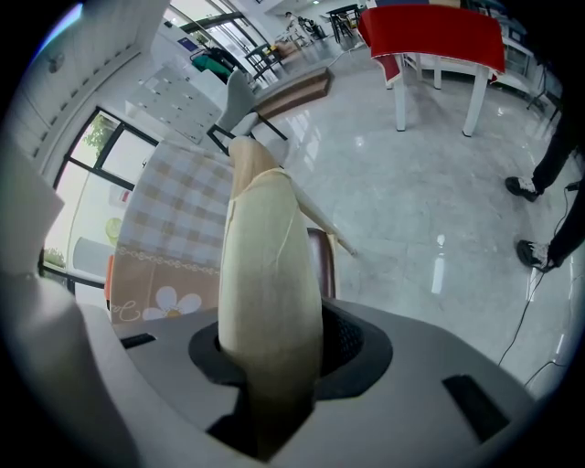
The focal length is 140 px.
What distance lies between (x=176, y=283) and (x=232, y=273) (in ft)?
1.314

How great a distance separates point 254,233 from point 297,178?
3.431 feet

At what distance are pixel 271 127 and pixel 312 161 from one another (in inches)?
24.20

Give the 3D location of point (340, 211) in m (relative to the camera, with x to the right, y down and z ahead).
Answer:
(0.273, -0.121, 0.769)

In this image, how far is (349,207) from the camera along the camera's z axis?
74.6 cm

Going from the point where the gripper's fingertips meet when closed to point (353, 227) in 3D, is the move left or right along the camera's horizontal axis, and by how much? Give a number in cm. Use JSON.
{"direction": "right", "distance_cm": 32.9}

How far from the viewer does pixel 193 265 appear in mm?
346

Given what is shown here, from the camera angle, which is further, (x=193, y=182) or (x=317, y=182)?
(x=317, y=182)

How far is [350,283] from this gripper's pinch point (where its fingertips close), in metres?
0.629

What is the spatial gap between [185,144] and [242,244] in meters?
0.451

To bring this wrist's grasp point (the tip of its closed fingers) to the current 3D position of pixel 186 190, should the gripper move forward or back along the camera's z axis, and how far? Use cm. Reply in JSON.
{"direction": "forward", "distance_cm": 21.7}

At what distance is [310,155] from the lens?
3.395 feet

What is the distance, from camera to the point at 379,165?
70.9 centimetres

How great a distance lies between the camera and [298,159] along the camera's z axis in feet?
3.589

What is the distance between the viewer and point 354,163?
807 millimetres

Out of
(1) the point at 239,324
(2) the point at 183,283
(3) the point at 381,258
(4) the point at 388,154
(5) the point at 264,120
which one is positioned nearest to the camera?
(1) the point at 239,324

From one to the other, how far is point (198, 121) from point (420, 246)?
2943mm

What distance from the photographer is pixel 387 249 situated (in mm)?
584

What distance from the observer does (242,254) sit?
70 mm

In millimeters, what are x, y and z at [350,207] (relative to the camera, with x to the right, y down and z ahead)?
(325, -139, 743)

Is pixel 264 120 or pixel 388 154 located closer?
pixel 388 154

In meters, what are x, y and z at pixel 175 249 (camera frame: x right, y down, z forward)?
(-0.319, 0.045, 0.309)

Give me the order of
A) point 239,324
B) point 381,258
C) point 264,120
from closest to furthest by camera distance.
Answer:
point 239,324
point 381,258
point 264,120

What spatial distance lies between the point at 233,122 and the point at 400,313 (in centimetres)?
143.6

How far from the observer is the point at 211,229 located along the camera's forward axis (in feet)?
1.265

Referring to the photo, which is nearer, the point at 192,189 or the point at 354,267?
the point at 192,189

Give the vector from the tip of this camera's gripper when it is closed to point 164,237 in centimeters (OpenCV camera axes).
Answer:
(-33.1, -4.1, 17.8)
